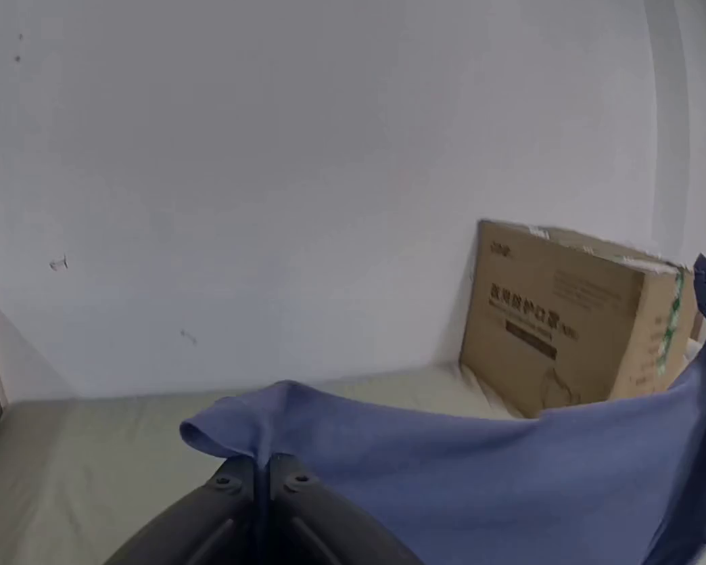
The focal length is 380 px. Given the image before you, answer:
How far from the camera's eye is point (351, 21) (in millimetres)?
903

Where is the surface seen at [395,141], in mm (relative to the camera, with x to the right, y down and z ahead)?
(131, -395, 1048)

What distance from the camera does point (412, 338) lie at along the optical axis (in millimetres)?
1266

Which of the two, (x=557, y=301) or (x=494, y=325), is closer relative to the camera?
(x=557, y=301)

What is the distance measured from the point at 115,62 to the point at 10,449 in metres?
0.986

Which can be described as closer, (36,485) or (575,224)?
(36,485)

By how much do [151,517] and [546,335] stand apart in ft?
3.480

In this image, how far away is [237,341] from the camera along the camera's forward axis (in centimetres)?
101.9

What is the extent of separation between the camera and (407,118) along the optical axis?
1.043 metres

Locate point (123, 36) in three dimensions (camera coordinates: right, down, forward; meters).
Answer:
(-0.509, -0.612, 0.688)

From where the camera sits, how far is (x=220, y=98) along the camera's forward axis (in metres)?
0.833

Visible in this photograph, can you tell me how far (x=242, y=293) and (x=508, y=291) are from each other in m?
0.798

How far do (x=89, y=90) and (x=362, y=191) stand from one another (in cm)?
75.8

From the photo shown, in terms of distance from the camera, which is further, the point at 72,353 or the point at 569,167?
the point at 569,167

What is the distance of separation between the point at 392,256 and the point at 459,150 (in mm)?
394

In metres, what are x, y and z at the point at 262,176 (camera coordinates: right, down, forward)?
(-0.219, -0.271, 0.929)

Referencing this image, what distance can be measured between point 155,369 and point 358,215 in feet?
2.342

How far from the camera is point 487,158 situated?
3.909 feet

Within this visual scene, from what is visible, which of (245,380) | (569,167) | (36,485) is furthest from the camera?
(569,167)

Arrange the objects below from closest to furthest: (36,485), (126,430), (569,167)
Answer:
1. (36,485)
2. (126,430)
3. (569,167)

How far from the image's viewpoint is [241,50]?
817 millimetres

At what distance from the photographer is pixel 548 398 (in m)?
0.990

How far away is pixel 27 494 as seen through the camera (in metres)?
0.494
